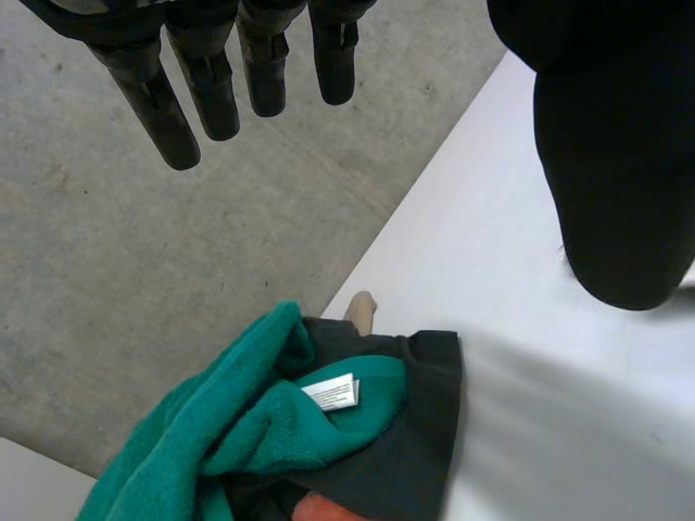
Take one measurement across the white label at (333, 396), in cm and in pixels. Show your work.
True size ≈ 2.2 cm
Edges: (329, 380), (337, 409)
Size in pixels = sqrt((337 - 329)^2 + (409 - 380)^2) = 30 px
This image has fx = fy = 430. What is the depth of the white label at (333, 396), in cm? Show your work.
Depth = focal length * true size / size in pixels = 430 * 2.2 / 30 = 31.5 cm
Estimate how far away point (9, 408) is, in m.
0.56
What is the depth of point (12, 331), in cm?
55.6
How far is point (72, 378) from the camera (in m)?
0.58
